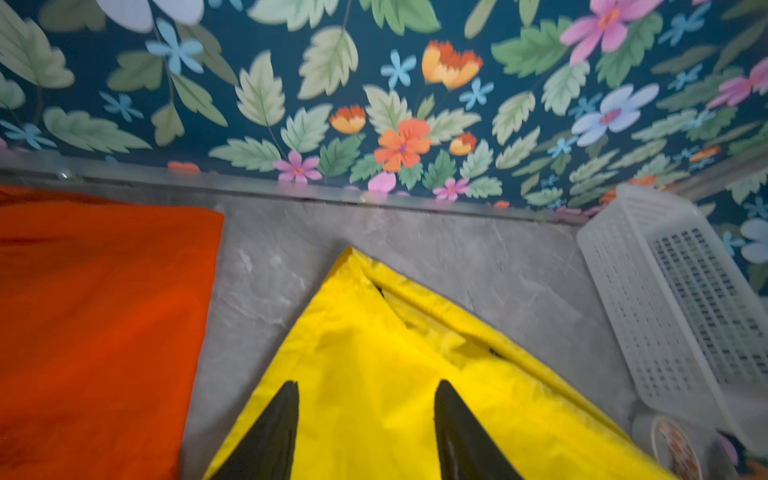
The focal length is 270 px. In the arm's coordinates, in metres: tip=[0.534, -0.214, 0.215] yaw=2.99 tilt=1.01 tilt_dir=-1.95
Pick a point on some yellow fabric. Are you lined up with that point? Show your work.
Yellow fabric: at (372, 347)
Spot straight below the gripper: (294, 400)
Gap right in the picture ≈ 0.077 m
Gap up in the picture ≈ 0.048 m
Picture right, in the arm's axes = (cos(yaw), sin(yaw)) = (cos(2.99), sin(2.99)) = (-0.989, 0.151)
Picture up, in the arm's axes = (-sin(yaw), cos(yaw)) = (-0.151, -0.989)
Move = gap right · picture right + gap up · picture up = 0.077 · (-0.989, 0.151) + 0.048 · (-0.151, -0.989) = (-0.083, -0.036) m
Goal = tip + move = (0.534, -0.214) + (-0.083, -0.036) = (0.451, -0.250) m
Distance to move = √((-0.083)² + (-0.036)²) = 0.090 m
Lined up (within 0.02 m)? 0.090 ≥ 0.02, so no
